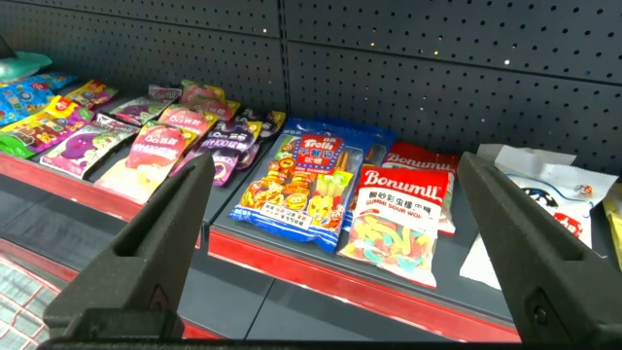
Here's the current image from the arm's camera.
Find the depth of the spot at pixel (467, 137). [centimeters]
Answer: approximately 54.7 cm
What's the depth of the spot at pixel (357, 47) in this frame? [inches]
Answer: approximately 20.2 in
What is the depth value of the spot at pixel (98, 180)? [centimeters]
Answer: approximately 53.6 cm
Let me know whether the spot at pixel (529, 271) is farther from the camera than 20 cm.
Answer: no
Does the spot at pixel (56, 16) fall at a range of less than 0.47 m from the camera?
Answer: no
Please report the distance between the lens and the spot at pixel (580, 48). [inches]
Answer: approximately 16.1 in
